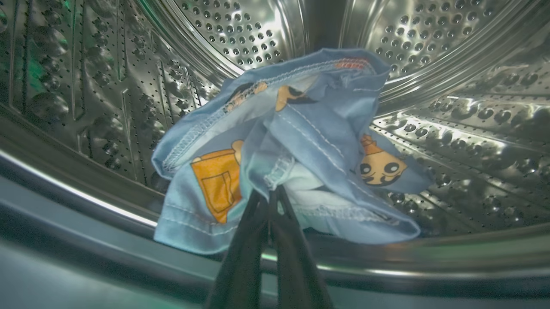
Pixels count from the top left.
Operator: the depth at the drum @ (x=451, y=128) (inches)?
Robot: ~9 inches
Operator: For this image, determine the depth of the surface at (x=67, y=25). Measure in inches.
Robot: ~7 inches
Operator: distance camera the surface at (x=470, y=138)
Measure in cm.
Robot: ~20 centimetres
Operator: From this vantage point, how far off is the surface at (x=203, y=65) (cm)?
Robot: ~30 centimetres
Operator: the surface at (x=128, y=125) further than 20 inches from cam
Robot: No
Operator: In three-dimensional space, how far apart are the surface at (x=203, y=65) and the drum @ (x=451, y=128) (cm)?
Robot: ~32 centimetres
